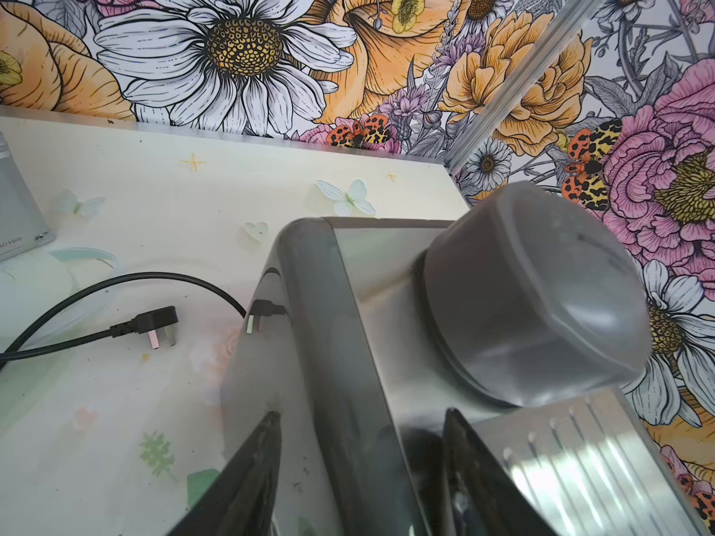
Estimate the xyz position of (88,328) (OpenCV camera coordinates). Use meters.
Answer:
(-0.261, 0.056, 0.302)

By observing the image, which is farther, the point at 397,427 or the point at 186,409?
the point at 186,409

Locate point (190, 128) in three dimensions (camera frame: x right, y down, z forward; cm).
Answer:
(-27.4, -21.5, 49.8)

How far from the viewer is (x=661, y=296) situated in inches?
20.18

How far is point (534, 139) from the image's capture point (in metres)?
0.66

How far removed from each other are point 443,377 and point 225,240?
0.37 meters

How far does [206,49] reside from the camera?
1.368 ft

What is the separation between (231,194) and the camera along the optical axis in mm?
452

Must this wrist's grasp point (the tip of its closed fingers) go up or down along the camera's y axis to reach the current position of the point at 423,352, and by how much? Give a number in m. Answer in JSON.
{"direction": "up", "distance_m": 0.018}

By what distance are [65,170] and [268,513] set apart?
464 millimetres

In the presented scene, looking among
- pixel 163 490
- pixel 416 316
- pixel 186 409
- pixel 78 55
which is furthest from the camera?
pixel 78 55

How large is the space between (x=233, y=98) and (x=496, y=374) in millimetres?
543

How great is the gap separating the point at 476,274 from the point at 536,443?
0.227 feet

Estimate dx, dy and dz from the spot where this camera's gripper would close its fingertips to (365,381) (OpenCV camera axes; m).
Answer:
(0.000, -0.012, 0.005)

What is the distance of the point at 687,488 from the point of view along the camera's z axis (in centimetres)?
51.2

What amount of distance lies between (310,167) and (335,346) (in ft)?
1.65

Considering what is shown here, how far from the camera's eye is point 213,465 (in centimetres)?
29.0

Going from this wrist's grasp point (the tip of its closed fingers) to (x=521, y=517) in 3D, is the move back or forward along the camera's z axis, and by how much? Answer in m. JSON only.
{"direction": "back", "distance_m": 0.038}

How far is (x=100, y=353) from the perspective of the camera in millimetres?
296

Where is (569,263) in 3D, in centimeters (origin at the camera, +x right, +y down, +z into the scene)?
(6.4, -0.1, 8.8)

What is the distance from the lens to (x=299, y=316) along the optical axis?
0.371 ft

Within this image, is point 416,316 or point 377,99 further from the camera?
point 377,99

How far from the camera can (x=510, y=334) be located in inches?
3.65

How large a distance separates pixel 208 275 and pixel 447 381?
345 mm

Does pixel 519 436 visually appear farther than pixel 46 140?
No

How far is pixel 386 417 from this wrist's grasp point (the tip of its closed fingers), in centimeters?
0.7

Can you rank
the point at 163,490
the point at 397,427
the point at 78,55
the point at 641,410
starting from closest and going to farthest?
the point at 397,427
the point at 163,490
the point at 78,55
the point at 641,410
